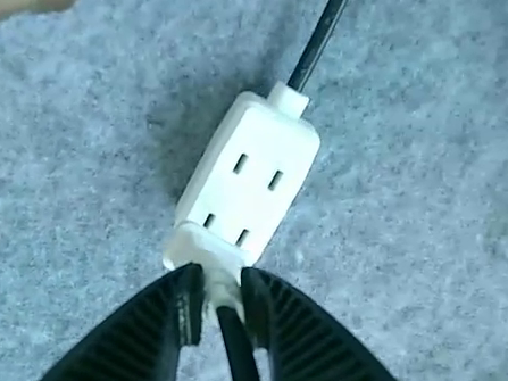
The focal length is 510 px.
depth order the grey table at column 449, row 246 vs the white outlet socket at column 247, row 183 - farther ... grey table
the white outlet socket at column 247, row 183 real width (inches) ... 1.2
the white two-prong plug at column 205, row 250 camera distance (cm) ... 14.5
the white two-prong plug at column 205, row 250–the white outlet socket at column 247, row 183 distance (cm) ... 2.2
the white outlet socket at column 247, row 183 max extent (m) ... 0.048
